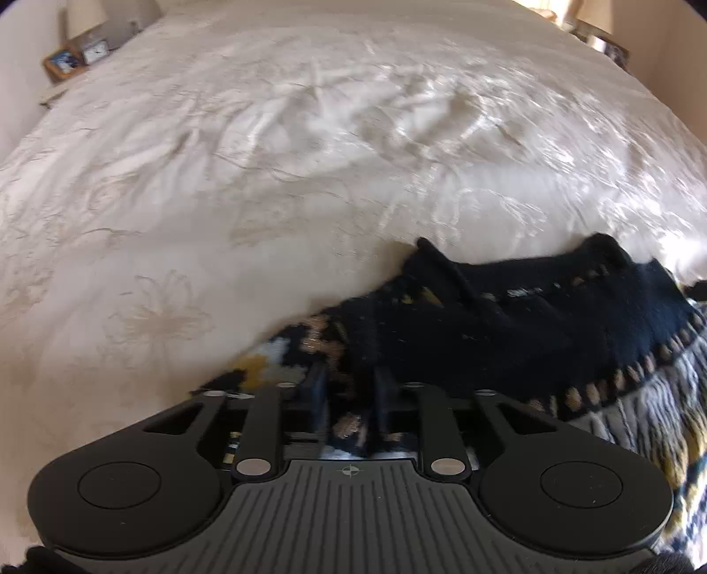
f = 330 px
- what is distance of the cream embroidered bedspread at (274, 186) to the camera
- 25.5 cm
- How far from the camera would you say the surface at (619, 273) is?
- 19.4 cm
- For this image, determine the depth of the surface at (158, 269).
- 20.9 cm
